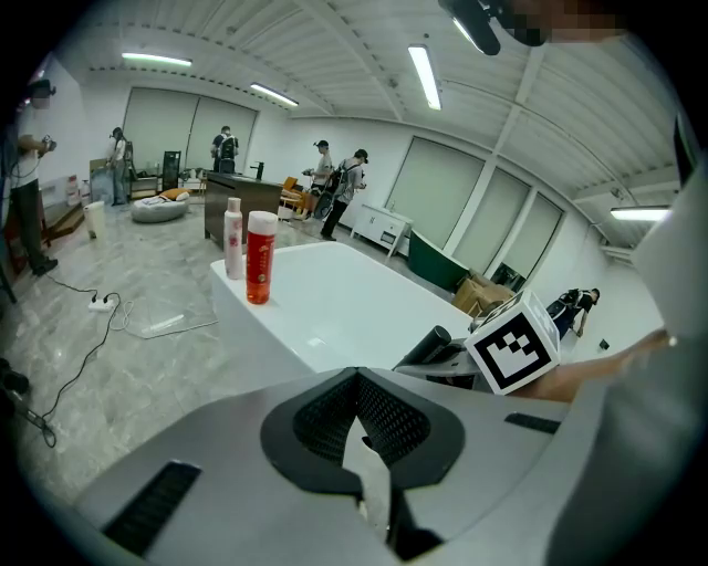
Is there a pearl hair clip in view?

No

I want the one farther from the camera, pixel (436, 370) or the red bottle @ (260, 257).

The red bottle @ (260, 257) is deeper.

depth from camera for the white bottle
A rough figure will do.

Depth: 35 cm.

